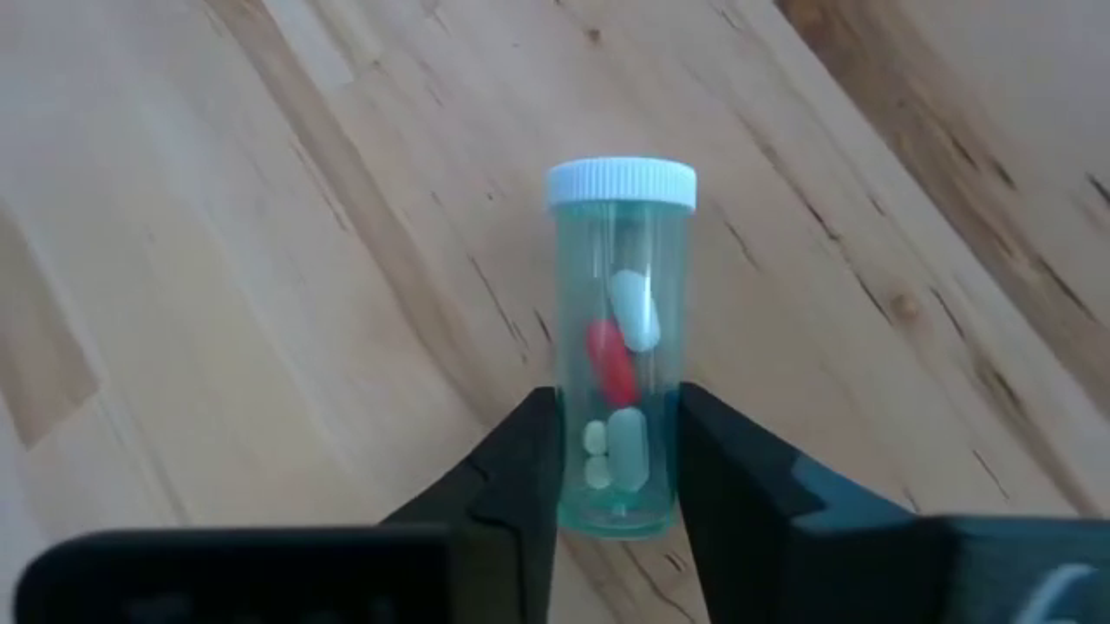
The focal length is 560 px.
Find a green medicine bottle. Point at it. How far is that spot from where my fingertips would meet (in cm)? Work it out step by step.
Where the fingertips would meet: pixel (621, 408), depth ≈ 10.9 cm
Green medicine bottle: pixel (621, 200), depth ≈ 8.9 cm
Ahead = object depth − fingertip depth = 8.9 − 10.9 = -2.0 cm
Right of the fingertips ≈ -0.2 cm
Down from the fingertips ≈ -3.6 cm
Total distance = √(ahead² + right² + down²) = √((-2.0)² + (-0.2)² + (-3.6)²) = 4.1 cm
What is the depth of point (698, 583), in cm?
10.3
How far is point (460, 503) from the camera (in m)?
0.063
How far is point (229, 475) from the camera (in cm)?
12.7
